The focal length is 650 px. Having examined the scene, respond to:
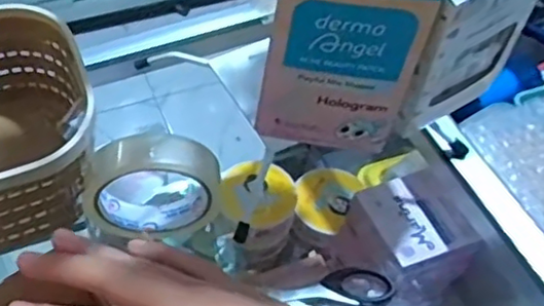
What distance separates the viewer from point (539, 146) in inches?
23.89

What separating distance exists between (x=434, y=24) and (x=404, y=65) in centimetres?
2.9

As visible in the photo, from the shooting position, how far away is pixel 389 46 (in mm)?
374

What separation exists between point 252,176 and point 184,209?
0.208 metres

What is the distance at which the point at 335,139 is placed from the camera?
432 millimetres

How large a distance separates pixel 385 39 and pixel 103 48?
6.102ft

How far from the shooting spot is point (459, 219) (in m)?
0.567

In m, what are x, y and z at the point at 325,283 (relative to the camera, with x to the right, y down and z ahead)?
(0.034, 0.091, 0.464)

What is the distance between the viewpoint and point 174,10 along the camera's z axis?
210.5 cm

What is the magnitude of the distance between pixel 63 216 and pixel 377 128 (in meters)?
0.219

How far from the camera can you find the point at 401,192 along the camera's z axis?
1.916 ft

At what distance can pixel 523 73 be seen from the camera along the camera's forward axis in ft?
2.769

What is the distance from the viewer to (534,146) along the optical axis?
1.986ft

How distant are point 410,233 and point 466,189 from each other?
2.20 inches

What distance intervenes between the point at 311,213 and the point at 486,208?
205 mm

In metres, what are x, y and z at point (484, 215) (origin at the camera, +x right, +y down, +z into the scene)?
(0.152, 0.047, 0.527)

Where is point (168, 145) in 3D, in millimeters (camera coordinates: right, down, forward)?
(-68, -5, 417)

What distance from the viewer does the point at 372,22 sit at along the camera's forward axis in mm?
363
